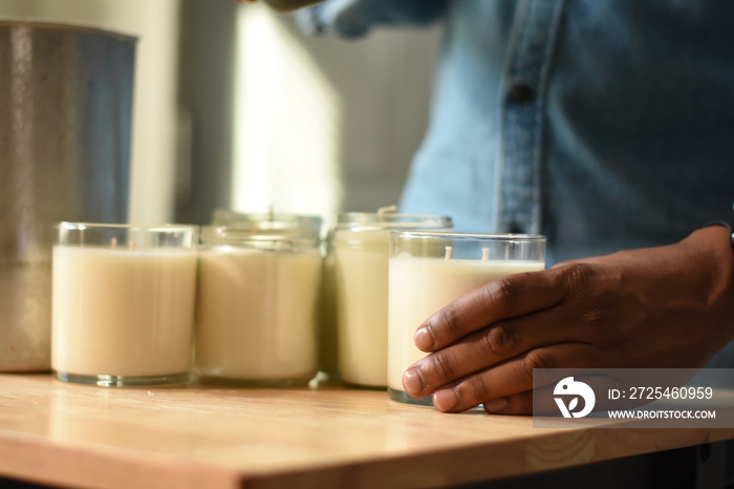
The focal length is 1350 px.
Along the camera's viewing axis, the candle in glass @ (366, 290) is 767 mm out.
